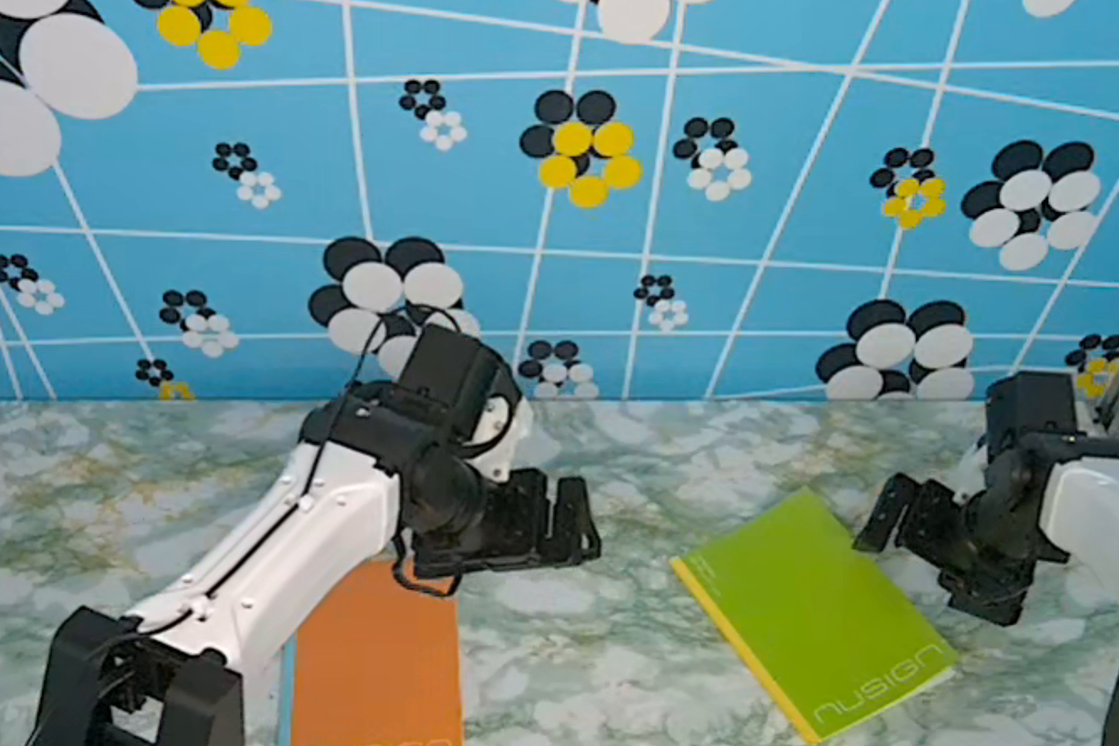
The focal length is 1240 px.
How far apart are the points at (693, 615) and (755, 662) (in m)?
0.069
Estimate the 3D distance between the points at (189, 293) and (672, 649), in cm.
55.6
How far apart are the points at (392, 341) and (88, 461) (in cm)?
31.7
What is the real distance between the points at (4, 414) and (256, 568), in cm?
72.4
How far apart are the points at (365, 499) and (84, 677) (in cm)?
18.8
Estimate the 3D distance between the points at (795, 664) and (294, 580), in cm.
55.3
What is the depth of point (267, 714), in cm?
101.1
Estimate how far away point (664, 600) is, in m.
1.089
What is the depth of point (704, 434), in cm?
121.2
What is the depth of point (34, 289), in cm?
116.1
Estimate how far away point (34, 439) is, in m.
1.216
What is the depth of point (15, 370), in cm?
124.3
